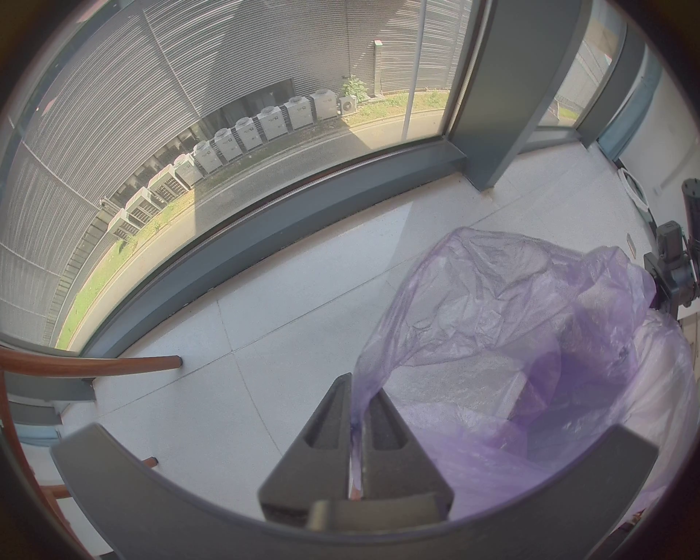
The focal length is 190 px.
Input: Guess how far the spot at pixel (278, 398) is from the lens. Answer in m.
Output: 0.27 m.
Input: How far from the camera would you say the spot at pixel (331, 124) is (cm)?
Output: 32 cm.
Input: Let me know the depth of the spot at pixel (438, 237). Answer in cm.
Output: 37 cm.
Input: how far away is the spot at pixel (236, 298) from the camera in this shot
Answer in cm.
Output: 33 cm.
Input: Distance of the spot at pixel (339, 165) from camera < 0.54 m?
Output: Yes.
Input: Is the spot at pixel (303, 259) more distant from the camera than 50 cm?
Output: No.
